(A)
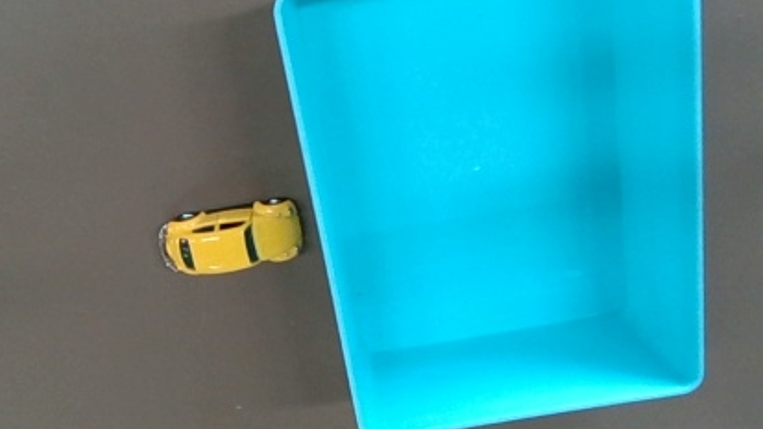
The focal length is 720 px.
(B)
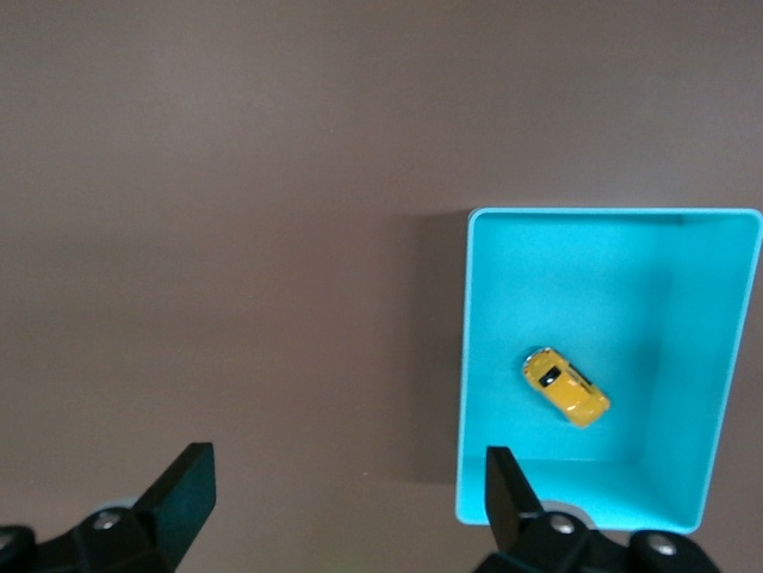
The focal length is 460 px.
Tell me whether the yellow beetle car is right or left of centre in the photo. Right.
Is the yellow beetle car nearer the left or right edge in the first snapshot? Left.
